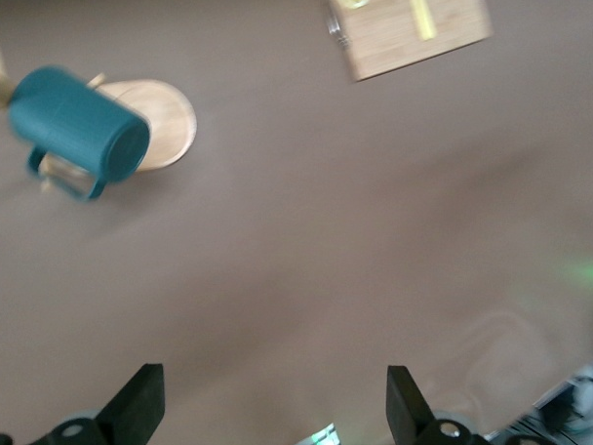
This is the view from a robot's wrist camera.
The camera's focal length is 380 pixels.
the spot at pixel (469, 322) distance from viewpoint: 85.3 cm
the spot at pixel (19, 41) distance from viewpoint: 55.9 cm
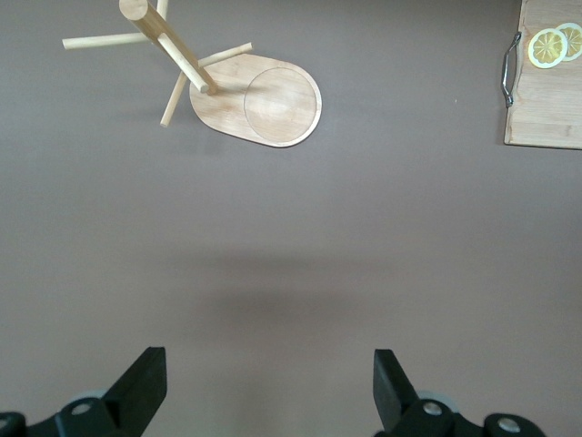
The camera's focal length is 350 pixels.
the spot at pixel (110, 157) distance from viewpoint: 60.1 cm
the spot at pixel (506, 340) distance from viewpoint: 64.7 cm
